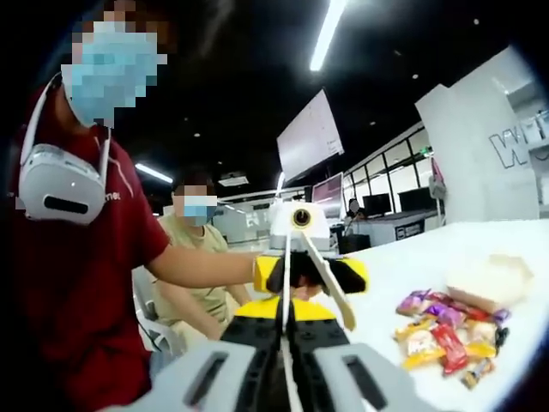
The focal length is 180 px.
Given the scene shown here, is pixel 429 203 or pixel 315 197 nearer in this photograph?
pixel 315 197

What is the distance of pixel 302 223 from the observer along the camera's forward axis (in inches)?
8.64

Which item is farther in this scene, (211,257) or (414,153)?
(414,153)

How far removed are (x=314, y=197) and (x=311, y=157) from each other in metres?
0.282

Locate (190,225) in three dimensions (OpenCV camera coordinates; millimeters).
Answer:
(-301, 29, 520)

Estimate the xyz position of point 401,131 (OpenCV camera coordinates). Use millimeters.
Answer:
(2504, -1797, 2910)

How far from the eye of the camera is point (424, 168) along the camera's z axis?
2600 millimetres

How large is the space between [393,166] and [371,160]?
790 millimetres

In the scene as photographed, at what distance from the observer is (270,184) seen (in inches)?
178.32

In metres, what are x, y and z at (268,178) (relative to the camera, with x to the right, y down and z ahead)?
(-0.410, -0.980, 4.539)

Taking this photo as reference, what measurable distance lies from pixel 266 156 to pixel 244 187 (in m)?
1.113

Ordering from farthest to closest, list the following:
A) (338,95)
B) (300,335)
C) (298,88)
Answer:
1. (338,95)
2. (298,88)
3. (300,335)

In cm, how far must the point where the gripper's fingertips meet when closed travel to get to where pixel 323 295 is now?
27.8

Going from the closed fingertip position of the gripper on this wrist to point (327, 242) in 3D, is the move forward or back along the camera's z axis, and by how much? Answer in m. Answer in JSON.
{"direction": "forward", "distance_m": 0.092}

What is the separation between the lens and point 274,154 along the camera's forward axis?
12.420ft

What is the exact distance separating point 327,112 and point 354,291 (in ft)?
2.566

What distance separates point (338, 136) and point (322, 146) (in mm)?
108

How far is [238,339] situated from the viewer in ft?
0.197

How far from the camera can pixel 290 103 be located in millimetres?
2221

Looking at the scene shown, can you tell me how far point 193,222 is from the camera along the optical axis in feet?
1.667

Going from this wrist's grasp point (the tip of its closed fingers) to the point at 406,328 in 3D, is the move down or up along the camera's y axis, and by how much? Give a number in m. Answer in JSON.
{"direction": "down", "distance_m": 0.095}

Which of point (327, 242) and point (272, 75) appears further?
point (272, 75)

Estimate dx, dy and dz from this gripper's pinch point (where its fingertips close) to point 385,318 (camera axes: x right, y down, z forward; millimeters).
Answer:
(150, 107, 92)

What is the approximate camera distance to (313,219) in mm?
221

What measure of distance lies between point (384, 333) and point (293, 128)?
1.027 metres

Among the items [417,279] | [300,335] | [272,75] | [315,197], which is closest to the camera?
[300,335]

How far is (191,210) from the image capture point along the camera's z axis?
48.0cm
